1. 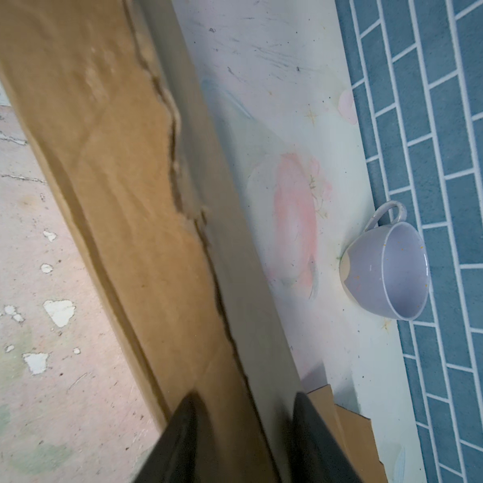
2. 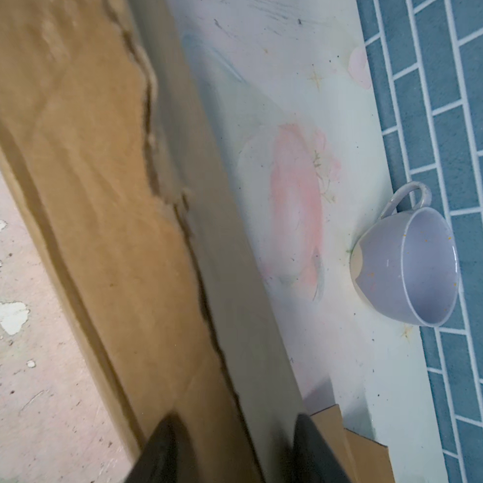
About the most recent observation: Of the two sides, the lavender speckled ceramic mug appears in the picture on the right.
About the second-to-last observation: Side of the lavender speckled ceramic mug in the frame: right.
